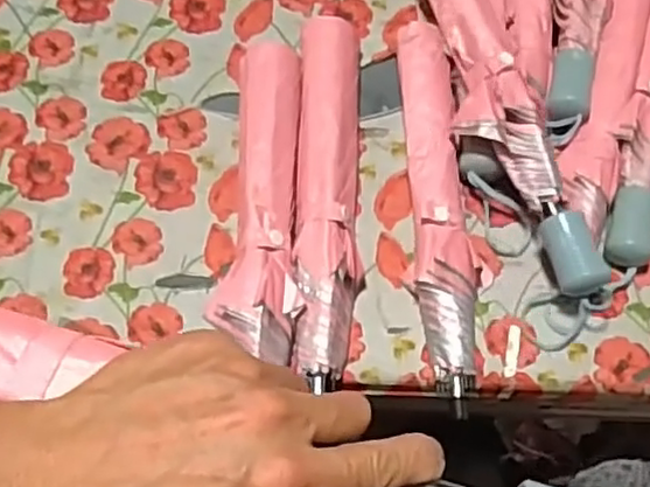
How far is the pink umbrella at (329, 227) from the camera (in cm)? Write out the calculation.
Endpoints: (329, 14), (327, 388)
Real size ~ 29.4 cm
Size in the image = sqrt((329 - 327)**2 + (388 - 14)**2) = 374 px
Focal length ~ 760 px
Distance from the camera = focal length * real size / size in the image = 760 * 29.4 / 374 = 59.7 cm
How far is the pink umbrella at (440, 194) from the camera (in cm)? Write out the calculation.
Endpoints: (440, 32), (457, 416)
Real size ~ 30.3 cm
Size in the image = sqrt((457 - 440)**2 + (416 - 32)**2) = 384 px
Distance from the camera = focal length * real size / size in the image = 760 * 30.3 / 384 = 60.0 cm
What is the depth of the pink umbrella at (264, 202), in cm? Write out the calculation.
Endpoints: (290, 46), (246, 349)
Real size ~ 23.8 cm
Size in the image = sqrt((290 - 246)**2 + (349 - 46)**2) = 306 px
Distance from the camera = focal length * real size / size in the image = 760 * 23.8 / 306 = 59.1 cm
